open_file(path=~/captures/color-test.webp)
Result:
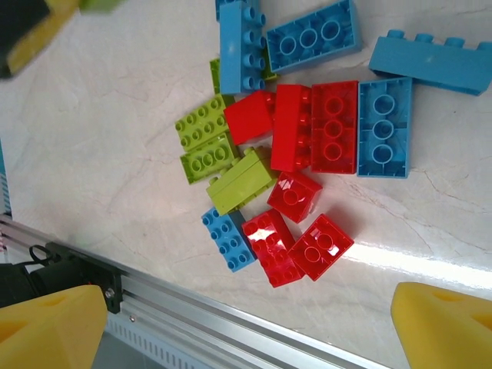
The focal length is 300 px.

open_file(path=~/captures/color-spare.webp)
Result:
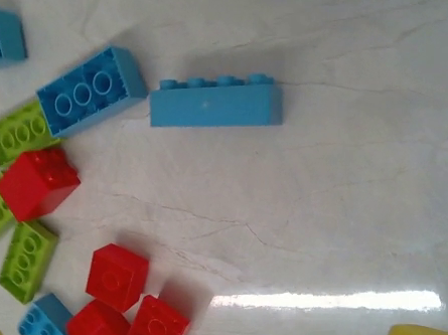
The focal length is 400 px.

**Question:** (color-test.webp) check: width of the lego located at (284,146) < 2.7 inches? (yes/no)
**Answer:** Yes

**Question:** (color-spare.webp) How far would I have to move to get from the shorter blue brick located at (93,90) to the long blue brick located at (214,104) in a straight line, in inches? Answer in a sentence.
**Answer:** The distance from the shorter blue brick located at (93,90) to the long blue brick located at (214,104) is 3.2 inches.

